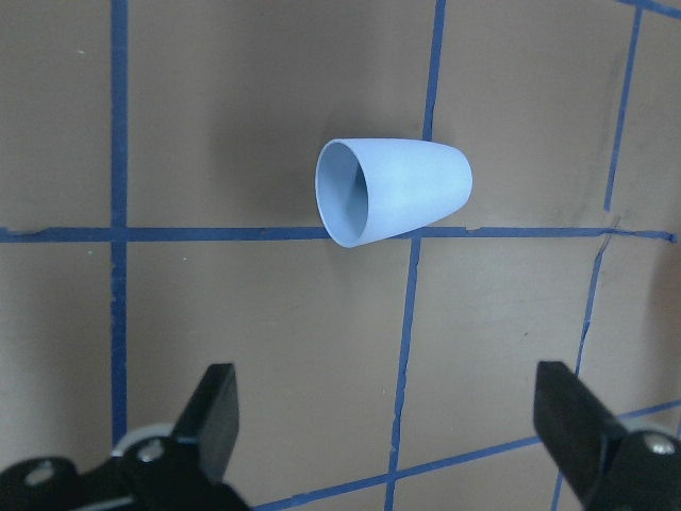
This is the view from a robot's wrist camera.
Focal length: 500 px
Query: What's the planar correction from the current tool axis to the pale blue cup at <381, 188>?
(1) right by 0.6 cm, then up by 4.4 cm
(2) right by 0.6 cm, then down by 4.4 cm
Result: (1) right by 0.6 cm, then up by 4.4 cm
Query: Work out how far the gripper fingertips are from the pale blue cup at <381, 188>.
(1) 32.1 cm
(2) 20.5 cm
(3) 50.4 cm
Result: (2) 20.5 cm
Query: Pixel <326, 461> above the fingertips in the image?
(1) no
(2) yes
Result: (1) no
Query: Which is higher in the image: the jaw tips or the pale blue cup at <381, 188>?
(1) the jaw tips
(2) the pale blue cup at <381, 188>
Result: (2) the pale blue cup at <381, 188>
